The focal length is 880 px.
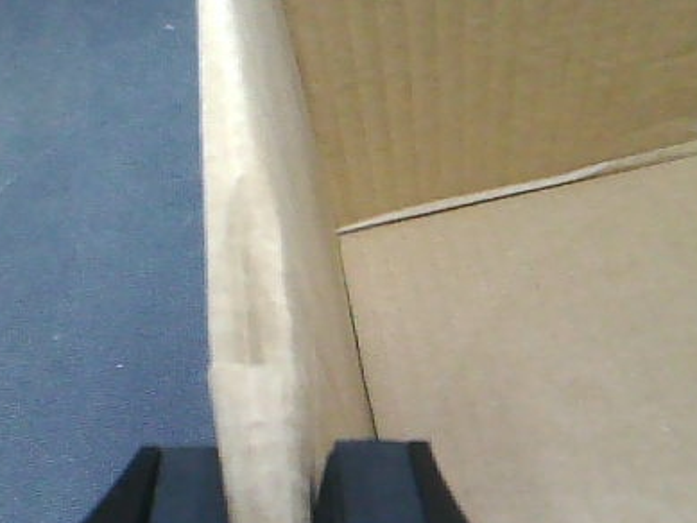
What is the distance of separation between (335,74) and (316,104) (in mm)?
14

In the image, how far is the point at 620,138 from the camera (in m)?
0.33

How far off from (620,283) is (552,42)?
0.09 m

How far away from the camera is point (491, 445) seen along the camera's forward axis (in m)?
0.29

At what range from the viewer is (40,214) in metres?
0.61

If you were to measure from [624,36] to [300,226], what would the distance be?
17.9cm

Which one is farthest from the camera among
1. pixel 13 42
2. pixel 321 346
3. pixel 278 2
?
pixel 13 42

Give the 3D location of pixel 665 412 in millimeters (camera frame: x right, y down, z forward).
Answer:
(101, 49, 299)

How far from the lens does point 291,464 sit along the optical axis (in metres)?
0.10

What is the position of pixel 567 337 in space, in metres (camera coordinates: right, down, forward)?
(0.074, 0.026, 0.313)

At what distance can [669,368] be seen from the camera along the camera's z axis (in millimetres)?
306

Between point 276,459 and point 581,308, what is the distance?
0.24 m

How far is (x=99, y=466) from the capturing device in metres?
0.48

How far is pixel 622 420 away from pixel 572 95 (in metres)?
0.11

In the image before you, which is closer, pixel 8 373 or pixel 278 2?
pixel 278 2

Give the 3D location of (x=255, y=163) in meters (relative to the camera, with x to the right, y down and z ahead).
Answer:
(-0.012, -0.013, 0.114)

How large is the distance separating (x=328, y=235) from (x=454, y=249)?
0.06 metres

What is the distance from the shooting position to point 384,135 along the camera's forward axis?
300 millimetres

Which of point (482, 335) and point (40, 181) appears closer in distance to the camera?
point (482, 335)

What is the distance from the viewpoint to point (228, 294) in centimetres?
10.4

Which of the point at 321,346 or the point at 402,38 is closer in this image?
the point at 321,346

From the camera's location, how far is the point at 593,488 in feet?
0.95

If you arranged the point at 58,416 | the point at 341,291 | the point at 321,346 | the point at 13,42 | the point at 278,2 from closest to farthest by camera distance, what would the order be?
the point at 321,346
the point at 278,2
the point at 341,291
the point at 58,416
the point at 13,42
